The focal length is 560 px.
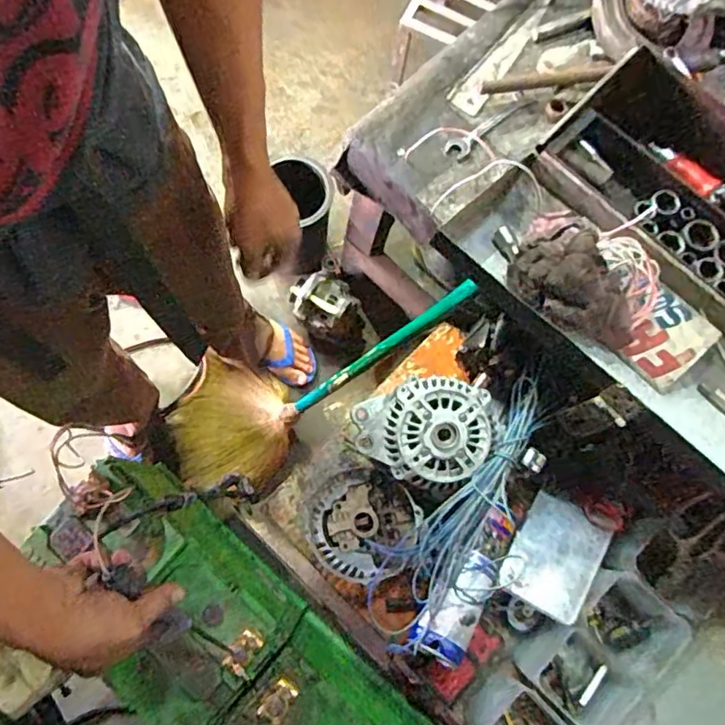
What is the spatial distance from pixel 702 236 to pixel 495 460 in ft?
1.17

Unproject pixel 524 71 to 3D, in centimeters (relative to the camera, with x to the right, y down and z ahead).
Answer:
(24.3, -44.1, 90.1)

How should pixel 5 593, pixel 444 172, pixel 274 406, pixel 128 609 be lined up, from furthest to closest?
pixel 274 406, pixel 444 172, pixel 128 609, pixel 5 593

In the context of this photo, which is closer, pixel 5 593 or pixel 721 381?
pixel 5 593

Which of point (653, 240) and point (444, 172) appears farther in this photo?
point (444, 172)

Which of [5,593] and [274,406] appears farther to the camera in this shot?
[274,406]

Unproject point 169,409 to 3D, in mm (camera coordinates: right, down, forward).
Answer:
(-441, 108, 1252)

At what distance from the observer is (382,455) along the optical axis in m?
0.67

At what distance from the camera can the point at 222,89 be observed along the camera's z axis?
1.511 feet

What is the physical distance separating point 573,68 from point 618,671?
831 millimetres

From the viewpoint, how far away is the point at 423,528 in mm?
678

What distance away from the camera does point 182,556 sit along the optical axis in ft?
2.01

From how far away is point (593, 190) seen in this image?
0.69 m

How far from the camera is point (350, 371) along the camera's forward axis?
1008mm

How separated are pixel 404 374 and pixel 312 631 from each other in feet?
1.22

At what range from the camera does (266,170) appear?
519mm

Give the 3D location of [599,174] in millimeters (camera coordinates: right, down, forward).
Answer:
(283, -225, 715)

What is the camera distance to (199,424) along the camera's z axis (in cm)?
125.3

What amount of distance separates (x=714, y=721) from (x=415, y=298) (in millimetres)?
834

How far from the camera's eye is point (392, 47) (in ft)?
4.88

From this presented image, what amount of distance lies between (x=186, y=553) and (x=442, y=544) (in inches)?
11.75

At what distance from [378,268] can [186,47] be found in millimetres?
803

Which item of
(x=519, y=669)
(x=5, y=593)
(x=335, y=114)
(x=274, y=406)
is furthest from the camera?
(x=335, y=114)
